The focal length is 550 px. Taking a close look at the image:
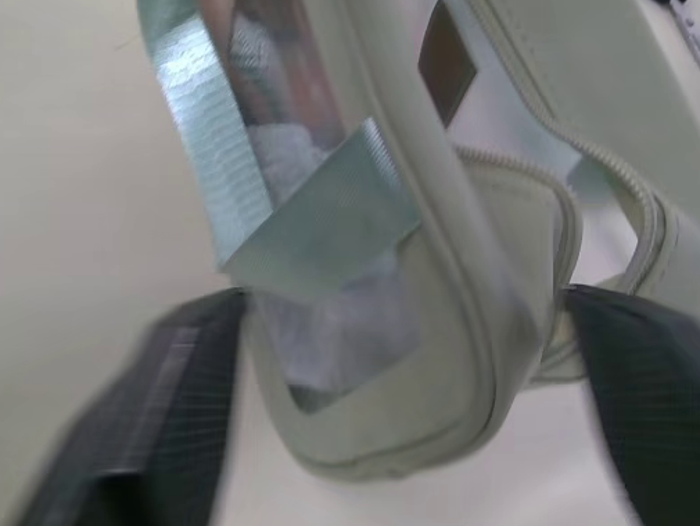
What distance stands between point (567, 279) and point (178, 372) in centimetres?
7.8

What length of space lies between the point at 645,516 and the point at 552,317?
3.6 centimetres

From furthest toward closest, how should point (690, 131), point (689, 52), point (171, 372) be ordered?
point (689, 52)
point (690, 131)
point (171, 372)

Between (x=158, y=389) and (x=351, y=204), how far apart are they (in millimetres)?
56

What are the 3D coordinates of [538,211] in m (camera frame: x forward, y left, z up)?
(0.088, -0.030, 0.008)

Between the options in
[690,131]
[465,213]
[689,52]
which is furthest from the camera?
[689,52]

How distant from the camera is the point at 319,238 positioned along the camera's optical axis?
0.12m

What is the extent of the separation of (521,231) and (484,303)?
14 millimetres

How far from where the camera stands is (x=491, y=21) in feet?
0.37

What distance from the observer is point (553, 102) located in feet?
0.37

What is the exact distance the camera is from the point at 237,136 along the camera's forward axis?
0.13m

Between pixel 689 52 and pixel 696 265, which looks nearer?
pixel 696 265

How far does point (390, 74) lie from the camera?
101 millimetres

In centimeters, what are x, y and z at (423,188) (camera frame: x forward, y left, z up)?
(9.6, -1.3, 1.3)

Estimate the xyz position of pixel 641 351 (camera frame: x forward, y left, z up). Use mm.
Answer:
(78, -42, -13)

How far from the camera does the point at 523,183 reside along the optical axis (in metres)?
0.09

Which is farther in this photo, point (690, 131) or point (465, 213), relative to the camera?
point (690, 131)

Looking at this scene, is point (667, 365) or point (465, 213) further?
point (465, 213)

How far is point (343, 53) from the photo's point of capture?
10.6 cm

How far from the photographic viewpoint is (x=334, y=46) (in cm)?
10.8

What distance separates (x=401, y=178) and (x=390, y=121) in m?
0.01

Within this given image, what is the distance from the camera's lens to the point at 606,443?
0.289 ft

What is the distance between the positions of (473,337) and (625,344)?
0.92 inches
